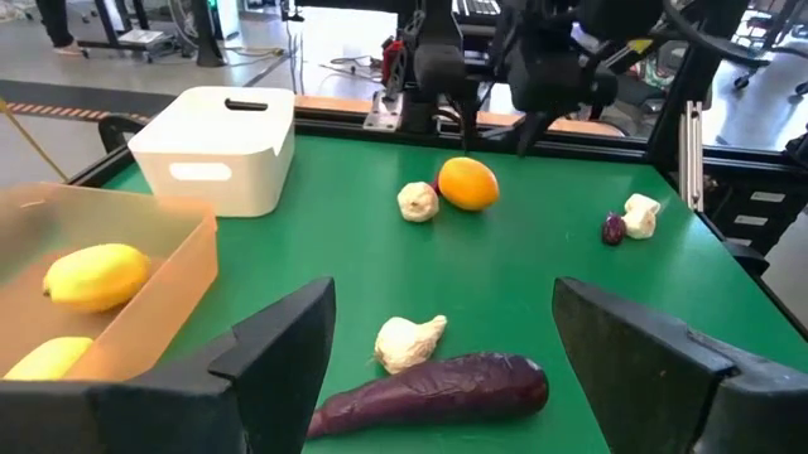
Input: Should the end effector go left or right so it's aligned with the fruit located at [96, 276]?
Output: Easy: left.
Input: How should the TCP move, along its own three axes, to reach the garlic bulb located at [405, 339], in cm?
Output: That's 1.2 centimeters left, 11.2 centimeters down and 14.5 centimeters forward.
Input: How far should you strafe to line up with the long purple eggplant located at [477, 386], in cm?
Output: I'd say 3.4 centimeters right.
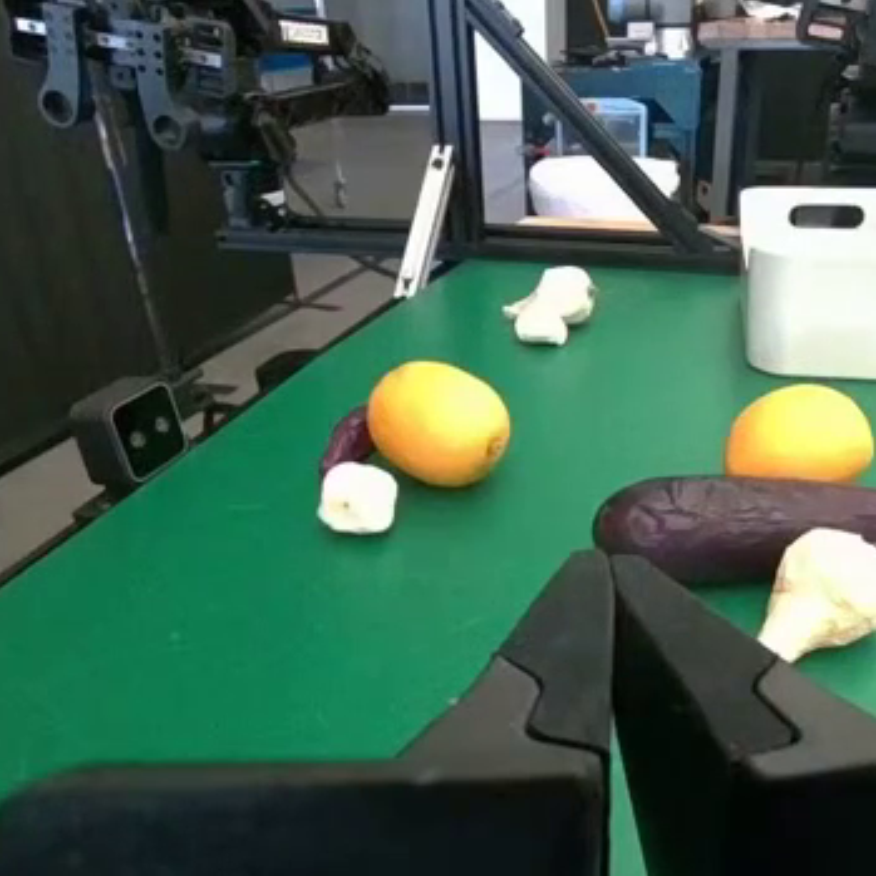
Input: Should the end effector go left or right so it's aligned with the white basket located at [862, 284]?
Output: Easy: right.
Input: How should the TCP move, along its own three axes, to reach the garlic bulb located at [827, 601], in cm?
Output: That's 9.2 centimeters right, 9.4 centimeters down and 15.1 centimeters forward.
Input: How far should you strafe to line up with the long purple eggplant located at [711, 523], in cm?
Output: I'd say 5.9 centimeters right.
